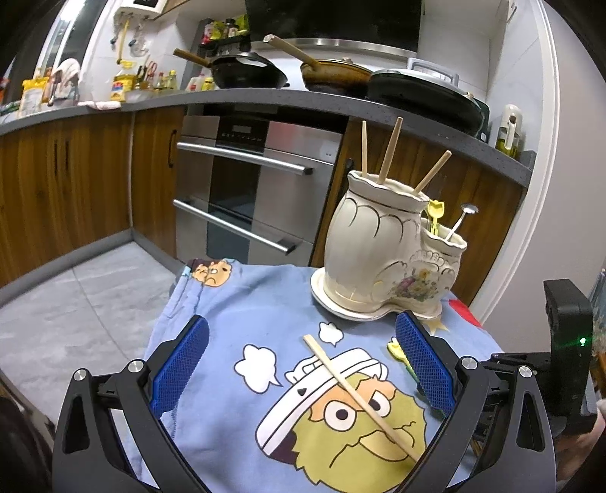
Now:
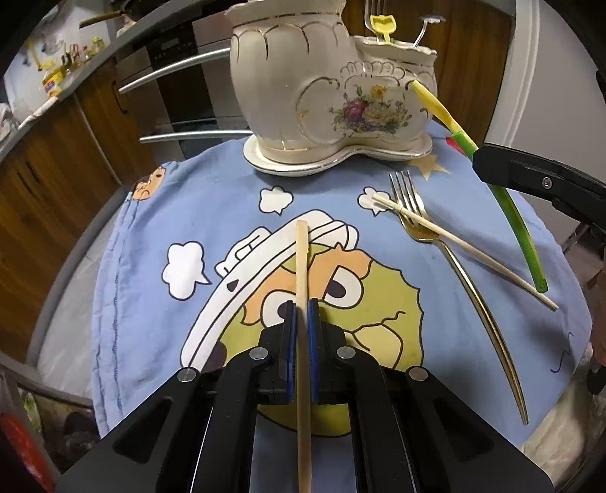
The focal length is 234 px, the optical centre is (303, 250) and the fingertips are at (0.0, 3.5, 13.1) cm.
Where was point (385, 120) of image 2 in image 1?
[420, 293]
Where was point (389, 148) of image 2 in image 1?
[413, 310]
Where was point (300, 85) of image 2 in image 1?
[386, 263]
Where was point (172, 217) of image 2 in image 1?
[244, 319]
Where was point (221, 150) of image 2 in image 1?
[283, 272]
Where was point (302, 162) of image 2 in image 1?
[356, 311]
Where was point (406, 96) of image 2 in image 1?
[440, 279]
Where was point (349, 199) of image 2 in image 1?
[381, 344]
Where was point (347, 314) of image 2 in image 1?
[381, 421]
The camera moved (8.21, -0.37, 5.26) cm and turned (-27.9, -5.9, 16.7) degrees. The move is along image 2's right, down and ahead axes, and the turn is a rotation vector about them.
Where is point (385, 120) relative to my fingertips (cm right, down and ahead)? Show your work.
Same point in image 1: (420, 293)
Lens distortion: too large to triangulate
Depth by eye ≈ 15.4 cm
Right of the camera ≈ 6.4 cm
Down from the camera ≈ -10.1 cm
Offset = (right, down, depth) - fingertips = (6.4, -10.1, 15.4) - (0.0, 3.5, 13.1) = (6.4, -13.6, 2.3) cm
If I closed now, would that point be between the fingertips? no
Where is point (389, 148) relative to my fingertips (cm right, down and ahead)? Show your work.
Same point in image 1: (413, 310)
Lens distortion: too large to triangulate
Depth by eye ≈ 18.0 cm
Right of the camera ≈ 7.5 cm
Down from the camera ≈ -8.9 cm
Offset = (right, down, depth) - fingertips = (7.5, -8.9, 18.0) - (0.0, 3.5, 13.1) = (7.5, -12.4, 4.9) cm
If I closed now, would that point be between the fingertips? no
